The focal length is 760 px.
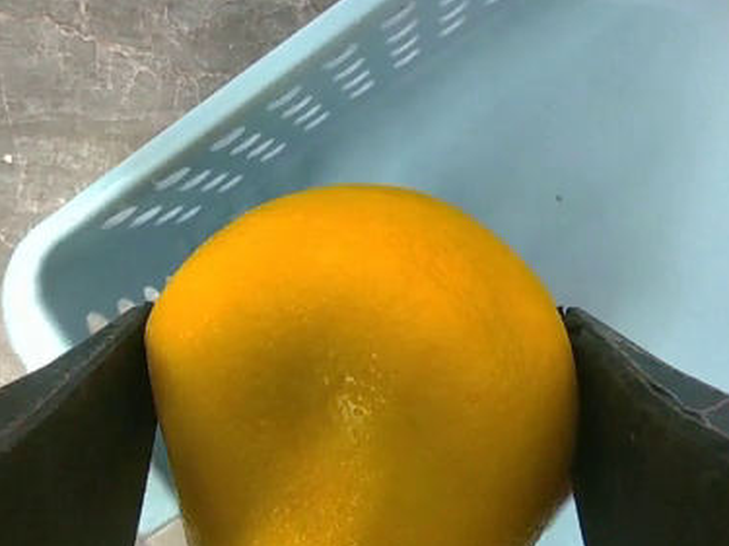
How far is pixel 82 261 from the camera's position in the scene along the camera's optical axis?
16.3 centimetres

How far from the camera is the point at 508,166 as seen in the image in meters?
0.226

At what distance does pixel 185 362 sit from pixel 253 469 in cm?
1.9

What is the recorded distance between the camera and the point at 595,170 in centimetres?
22.4

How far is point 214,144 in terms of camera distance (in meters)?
0.161

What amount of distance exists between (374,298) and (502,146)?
0.129 metres

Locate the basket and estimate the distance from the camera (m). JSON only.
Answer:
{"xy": [720, 230], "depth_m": 0.224}

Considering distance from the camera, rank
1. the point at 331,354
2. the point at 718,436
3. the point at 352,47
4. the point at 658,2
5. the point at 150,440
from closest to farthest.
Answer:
the point at 718,436 < the point at 331,354 < the point at 150,440 < the point at 352,47 < the point at 658,2

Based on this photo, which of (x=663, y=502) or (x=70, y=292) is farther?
(x=70, y=292)

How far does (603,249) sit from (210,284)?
147 mm

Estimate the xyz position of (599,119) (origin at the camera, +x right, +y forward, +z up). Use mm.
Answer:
(70, 223, 46)

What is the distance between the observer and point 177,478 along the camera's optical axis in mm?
122

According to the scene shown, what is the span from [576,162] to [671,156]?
0.028 meters

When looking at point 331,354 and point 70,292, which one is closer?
point 331,354

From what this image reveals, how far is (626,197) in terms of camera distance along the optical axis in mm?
225

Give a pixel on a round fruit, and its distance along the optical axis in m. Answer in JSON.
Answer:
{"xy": [360, 443], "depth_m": 0.109}

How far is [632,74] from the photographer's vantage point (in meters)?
0.221

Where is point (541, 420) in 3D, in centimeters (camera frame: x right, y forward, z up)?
(2.6, 11.3, -2.2)

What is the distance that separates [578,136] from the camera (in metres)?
0.224
